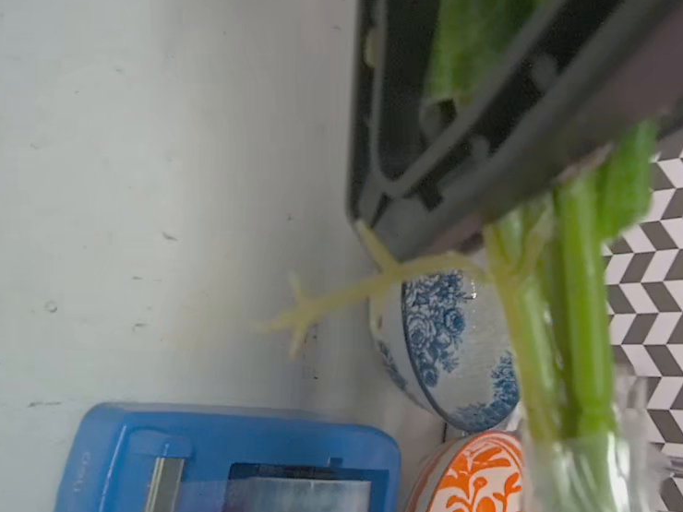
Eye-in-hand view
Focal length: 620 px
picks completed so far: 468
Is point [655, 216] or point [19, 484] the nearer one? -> Point [19, 484]
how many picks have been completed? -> 468 picks have been completed so far.
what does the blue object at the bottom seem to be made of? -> Hard plastic
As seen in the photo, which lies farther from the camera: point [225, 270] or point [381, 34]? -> Point [225, 270]
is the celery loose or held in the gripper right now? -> Held in the gripper
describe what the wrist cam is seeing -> A dark gripper holds green celery-like stalks above a pale surface, with a blue-and-white floral bowl, an orange-and-white patterned item and a blue plastic object nearby.
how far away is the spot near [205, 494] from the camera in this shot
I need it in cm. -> Around 23.5 cm
